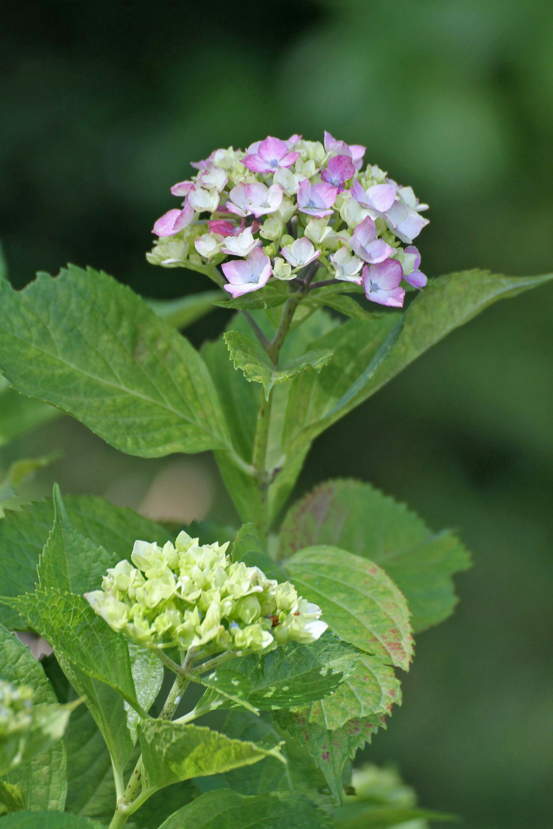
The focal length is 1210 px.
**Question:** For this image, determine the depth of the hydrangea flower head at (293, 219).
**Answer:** 46 cm.

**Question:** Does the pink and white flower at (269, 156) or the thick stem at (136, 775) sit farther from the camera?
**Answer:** The pink and white flower.

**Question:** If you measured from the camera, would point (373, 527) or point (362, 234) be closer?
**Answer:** Point (362, 234).

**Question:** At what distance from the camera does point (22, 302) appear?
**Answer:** 48 cm.

